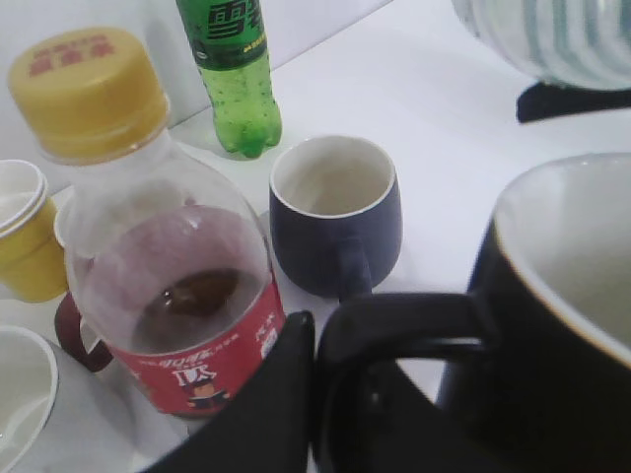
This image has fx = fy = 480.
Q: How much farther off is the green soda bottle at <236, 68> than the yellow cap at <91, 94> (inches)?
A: 10.6 inches.
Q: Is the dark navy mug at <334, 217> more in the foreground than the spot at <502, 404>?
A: No.
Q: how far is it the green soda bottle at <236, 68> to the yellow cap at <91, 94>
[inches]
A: 11.1 inches.
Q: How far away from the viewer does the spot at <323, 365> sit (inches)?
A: 3.5 inches.
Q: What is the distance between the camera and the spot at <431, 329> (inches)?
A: 3.3 inches.
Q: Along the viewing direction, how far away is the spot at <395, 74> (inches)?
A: 20.2 inches.
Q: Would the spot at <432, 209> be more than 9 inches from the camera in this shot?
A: Yes.
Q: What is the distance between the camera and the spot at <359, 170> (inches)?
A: 12.1 inches.
